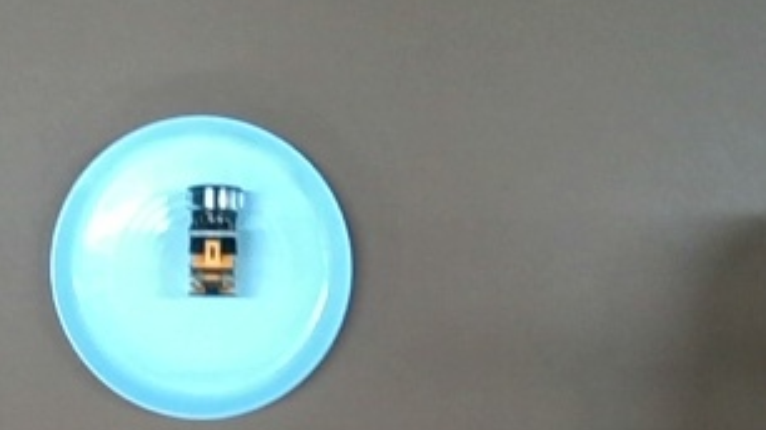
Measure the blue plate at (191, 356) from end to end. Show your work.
True size ≈ 18.7 cm
Endpoints: (94, 160), (308, 374)
Size in pixels = √((308 - 94)² + (374 - 160)²) = 303 px
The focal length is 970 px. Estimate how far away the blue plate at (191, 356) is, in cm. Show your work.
Depth = focal length × true size / size in pixels = 970 × 18.7 / 303 = 59.9 cm
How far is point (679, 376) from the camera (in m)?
0.614
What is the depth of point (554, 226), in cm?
60.7
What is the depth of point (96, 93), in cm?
60.6
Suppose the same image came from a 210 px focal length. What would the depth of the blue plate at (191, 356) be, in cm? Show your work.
Depth = focal length × true size / size in pixels = 210 × 18.7 / 303 = 13.0 cm
